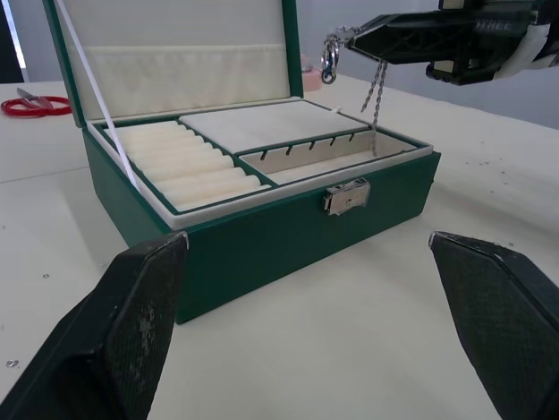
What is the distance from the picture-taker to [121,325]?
5.9 centimetres

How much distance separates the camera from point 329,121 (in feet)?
1.061

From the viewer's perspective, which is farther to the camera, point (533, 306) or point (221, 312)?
point (221, 312)

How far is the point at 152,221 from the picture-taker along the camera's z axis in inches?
6.67

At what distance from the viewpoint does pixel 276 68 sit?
390 millimetres

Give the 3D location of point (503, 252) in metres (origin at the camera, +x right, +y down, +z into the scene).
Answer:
(0.047, 0.009, 0.074)

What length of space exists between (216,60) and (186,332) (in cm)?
26.9

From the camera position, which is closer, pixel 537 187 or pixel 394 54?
pixel 394 54

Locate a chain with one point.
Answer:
(380,81)

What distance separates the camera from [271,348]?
175 millimetres

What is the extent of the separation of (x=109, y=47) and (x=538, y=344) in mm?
333

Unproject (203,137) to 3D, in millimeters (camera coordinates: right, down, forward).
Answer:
(-58, -55, 269)

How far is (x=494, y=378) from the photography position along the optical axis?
0.073m

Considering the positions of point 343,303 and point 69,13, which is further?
point 69,13

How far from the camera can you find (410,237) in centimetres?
27.3

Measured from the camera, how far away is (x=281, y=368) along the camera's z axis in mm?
165

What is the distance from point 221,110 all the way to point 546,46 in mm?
252

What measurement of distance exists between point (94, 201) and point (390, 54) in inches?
9.62
